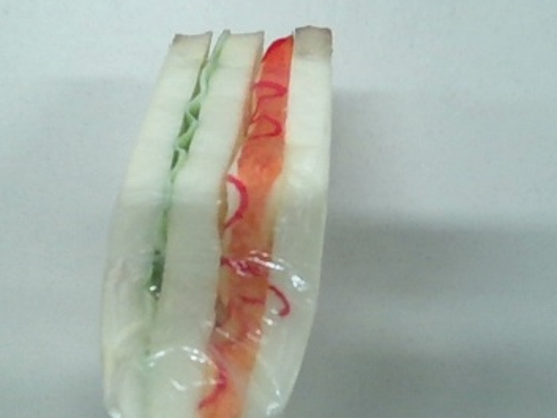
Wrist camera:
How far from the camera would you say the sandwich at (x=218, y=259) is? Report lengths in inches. 5 inches.
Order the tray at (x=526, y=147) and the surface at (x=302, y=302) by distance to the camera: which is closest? The surface at (x=302, y=302).
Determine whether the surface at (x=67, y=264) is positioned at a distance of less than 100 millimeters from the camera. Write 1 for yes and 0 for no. 0
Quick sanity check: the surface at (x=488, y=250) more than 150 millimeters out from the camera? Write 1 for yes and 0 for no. 1
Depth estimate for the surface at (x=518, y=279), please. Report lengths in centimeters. 27 centimeters.
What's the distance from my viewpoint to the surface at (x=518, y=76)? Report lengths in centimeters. 25 centimeters.
